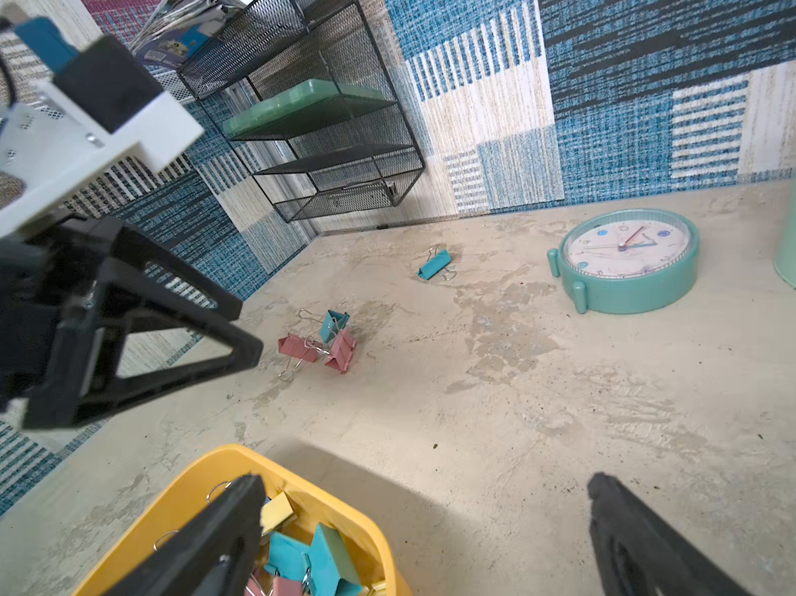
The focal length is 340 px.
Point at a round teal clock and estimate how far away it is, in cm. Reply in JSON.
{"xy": [622, 261], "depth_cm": 34.1}
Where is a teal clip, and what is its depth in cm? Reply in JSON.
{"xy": [334, 582], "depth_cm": 21.8}
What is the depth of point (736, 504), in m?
0.201
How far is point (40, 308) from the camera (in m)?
0.142
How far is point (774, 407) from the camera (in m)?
0.230
